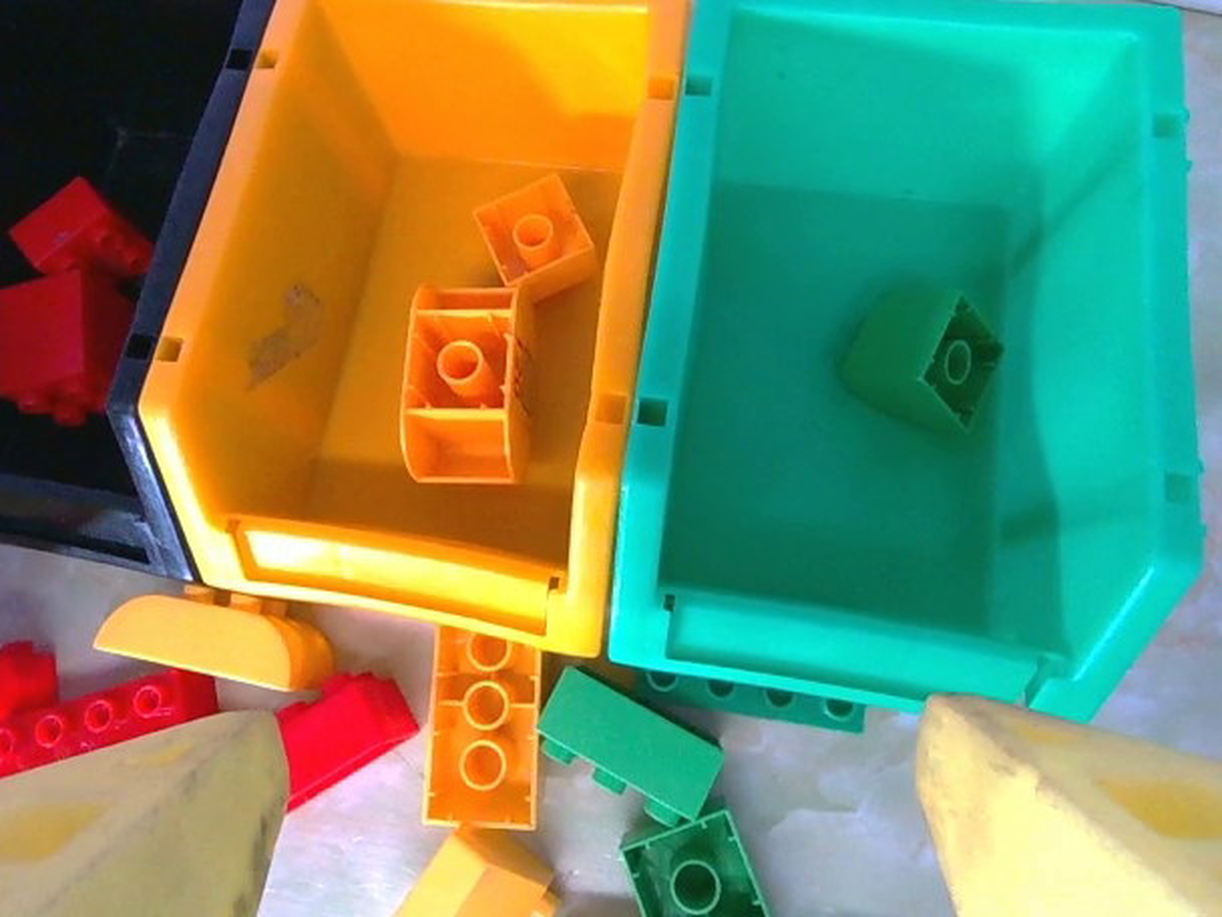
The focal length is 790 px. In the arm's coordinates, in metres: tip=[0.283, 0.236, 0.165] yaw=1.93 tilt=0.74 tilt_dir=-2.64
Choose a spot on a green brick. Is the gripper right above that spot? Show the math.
Green brick: at (640, 751)
Where the gripper would land: (662, 703)
Error right in the picture ≈ -0.006 m
Error up in the picture ≈ -0.011 m
Picture right, in the arm's axes = (cos(yaw), sin(yaw)) = (cos(1.93), sin(1.93)) = (-0.352, 0.936)
Picture up, in the arm's axes = (-sin(yaw), cos(yaw)) = (-0.936, -0.352)
Move = error right × picture right + error up × picture up = -0.006 × (-0.352, 0.936) + (-0.011) × (-0.936, -0.352) = (0.012, -0.002) m
Target = tip + move = (0.283, 0.236) + (0.012, -0.002) = (0.295, 0.234) m
Length of the move = √(0.012² + (-0.002)²) = 0.012 m
Lined up (within 0.02 m)? 0.012 < 0.02, so yes
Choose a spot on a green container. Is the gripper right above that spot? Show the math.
Green container: at (831, 539)
Where the gripper would land: (662, 703)
Error right in the picture ≈ 0.054 m
Error up in the picture ≈ 0.047 m
Picture right, in the arm's axes = (cos(yaw), sin(yaw)) = (cos(1.93), sin(1.93)) = (-0.352, 0.936)
Picture up, in the arm's axes = (-sin(yaw), cos(yaw)) = (-0.936, -0.352)
Move = error right × picture right + error up × picture up = 0.054 × (-0.352, 0.936) + 0.047 × (-0.936, -0.352) = (-0.063, 0.034) m
Target = tip + move = (0.283, 0.236) + (-0.063, 0.034) = (0.220, 0.270) m
Length of the move = √((-0.063)² + 0.034²) = 0.072 m
Lined up (within 0.02 m)? 0.072 ≥ 0.02, so no
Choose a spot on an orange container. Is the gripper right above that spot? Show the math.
Orange container: at (411, 97)
Where the gripper would land: (662, 703)
Error right in the picture ≈ -0.073 m
Error up in the picture ≈ 0.194 m
Picture right, in the arm's axes = (cos(yaw), sin(yaw)) = (cos(1.93), sin(1.93)) = (-0.352, 0.936)
Picture up, in the arm's axes = (-sin(yaw), cos(yaw)) = (-0.936, -0.352)
Move = error right × picture right + error up × picture up = -0.073 × (-0.352, 0.936) + 0.194 × (-0.936, -0.352) = (-0.156, -0.137) m
Target = tip + move = (0.283, 0.236) + (-0.156, -0.137) = (0.127, 0.099) m
Length of the move = √((-0.156)² + (-0.137)²) = 0.208 m
Lined up (within 0.02 m)? 0.208 ≥ 0.02, so no
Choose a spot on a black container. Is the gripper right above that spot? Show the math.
Black container: at (99, 71)
Where the gripper would land: (662, 703)
Error right in the picture ≈ -0.191 m
Error up in the picture ≈ 0.220 m
Picture right, in the arm's axes = (cos(yaw), sin(yaw)) = (cos(1.93), sin(1.93)) = (-0.352, 0.936)
Picture up, in the arm's axes = (-sin(yaw), cos(yaw)) = (-0.936, -0.352)
Move = error right × picture right + error up × picture up = -0.191 × (-0.352, 0.936) + 0.220 × (-0.936, -0.352) = (-0.139, -0.256) m
Target = tip + move = (0.283, 0.236) + (-0.139, -0.256) = (0.144, -0.020) m
Length of the move = √((-0.139)² + (-0.256)²) = 0.291 m
Lined up (within 0.02 m)? 0.291 ≥ 0.02, so no
